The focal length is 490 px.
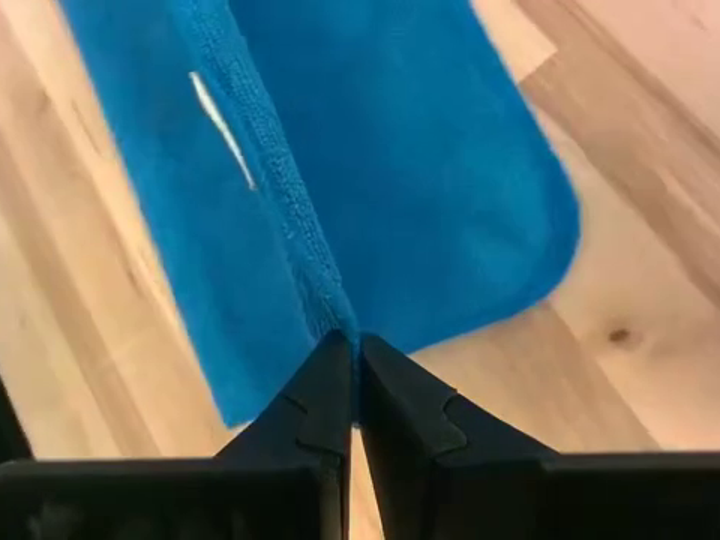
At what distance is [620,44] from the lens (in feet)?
0.444

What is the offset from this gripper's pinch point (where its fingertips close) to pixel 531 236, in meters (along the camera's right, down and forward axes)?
(0.049, -0.028, 0.037)

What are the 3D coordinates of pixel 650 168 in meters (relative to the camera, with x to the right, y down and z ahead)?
(0.076, -0.027, 0.135)

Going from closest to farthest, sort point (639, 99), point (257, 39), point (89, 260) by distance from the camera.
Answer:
point (639, 99) → point (257, 39) → point (89, 260)

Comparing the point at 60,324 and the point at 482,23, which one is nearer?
the point at 482,23

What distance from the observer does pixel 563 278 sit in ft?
0.475

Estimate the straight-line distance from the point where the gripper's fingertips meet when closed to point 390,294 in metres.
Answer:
0.054

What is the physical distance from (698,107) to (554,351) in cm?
7.3

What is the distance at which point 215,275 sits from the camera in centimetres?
19.5

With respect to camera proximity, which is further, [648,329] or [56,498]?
[648,329]

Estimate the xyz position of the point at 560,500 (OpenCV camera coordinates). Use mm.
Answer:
(15, 18, 38)

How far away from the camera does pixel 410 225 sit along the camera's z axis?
6.26 inches

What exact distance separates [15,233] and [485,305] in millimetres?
252

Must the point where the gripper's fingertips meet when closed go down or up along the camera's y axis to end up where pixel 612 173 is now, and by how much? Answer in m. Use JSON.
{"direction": "up", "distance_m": 0.044}

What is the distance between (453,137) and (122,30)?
16.1cm

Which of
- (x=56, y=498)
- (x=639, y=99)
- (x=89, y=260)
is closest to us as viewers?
(x=56, y=498)

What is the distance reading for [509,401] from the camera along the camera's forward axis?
0.153 metres

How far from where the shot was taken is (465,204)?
0.502 feet

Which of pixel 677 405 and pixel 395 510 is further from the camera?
pixel 677 405

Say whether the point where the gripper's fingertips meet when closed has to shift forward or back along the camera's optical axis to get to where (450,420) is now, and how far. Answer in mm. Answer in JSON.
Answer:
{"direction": "back", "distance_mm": 41}

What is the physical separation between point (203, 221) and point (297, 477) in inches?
6.94

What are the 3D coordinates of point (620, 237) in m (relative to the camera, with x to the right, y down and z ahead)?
(0.070, -0.009, 0.138)

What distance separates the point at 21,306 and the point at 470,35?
263 mm

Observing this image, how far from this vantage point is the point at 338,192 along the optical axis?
0.166 m

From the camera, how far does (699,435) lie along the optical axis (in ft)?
0.440

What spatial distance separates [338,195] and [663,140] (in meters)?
0.093

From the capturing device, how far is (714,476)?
0.038 meters
